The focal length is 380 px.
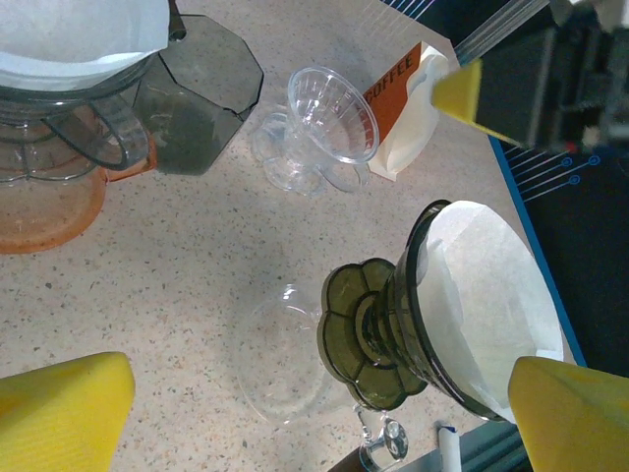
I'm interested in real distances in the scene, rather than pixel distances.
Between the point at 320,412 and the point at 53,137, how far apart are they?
0.280m

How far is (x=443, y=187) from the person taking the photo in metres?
0.588

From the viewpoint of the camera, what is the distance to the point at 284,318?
0.342 metres

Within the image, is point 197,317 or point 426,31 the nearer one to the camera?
point 197,317

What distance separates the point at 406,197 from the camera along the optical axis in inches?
20.48

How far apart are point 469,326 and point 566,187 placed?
66.9cm

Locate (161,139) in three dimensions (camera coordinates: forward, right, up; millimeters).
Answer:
(287, -115, 73)

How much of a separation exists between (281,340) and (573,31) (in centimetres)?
29.0

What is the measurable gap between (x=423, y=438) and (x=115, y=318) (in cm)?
31.2

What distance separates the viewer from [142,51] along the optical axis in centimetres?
14.8

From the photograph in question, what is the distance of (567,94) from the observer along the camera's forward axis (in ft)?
0.674

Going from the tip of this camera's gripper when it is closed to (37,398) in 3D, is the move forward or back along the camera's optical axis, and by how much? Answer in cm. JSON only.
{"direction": "back", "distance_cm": 2.5}

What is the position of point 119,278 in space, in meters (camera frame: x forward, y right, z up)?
(0.274, -0.141, -0.031)

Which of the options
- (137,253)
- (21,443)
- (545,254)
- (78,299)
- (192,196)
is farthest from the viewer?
(545,254)

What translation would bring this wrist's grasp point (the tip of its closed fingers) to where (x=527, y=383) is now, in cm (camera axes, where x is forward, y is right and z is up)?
(-0.7, 4.7, 0.1)

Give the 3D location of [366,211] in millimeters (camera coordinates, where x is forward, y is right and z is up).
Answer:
(459, 62, 28)

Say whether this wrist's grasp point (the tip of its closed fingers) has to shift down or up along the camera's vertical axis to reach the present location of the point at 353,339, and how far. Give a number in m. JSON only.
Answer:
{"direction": "down", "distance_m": 0.029}

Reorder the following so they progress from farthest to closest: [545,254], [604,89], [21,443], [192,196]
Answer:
[545,254], [192,196], [604,89], [21,443]

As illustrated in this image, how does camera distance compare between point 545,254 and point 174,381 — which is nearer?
point 174,381

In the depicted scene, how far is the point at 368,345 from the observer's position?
235 millimetres

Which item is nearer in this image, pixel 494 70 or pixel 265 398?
pixel 494 70

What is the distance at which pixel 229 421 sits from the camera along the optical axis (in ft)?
0.926

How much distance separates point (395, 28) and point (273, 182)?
0.492 meters

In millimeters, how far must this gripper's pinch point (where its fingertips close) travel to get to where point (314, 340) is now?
266

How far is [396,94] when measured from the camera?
0.472 metres

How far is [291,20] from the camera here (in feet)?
1.689

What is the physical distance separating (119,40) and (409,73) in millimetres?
376
